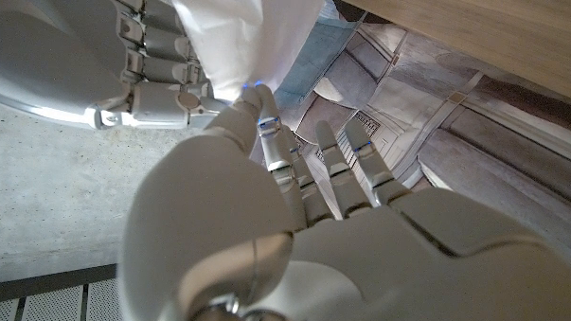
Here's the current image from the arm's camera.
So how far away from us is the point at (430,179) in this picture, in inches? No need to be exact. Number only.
18
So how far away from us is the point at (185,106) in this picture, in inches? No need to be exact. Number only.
5
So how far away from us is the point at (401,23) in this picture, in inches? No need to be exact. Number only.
21
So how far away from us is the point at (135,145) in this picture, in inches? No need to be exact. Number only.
32
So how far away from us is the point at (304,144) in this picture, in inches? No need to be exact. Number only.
30
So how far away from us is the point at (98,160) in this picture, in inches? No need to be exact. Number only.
31
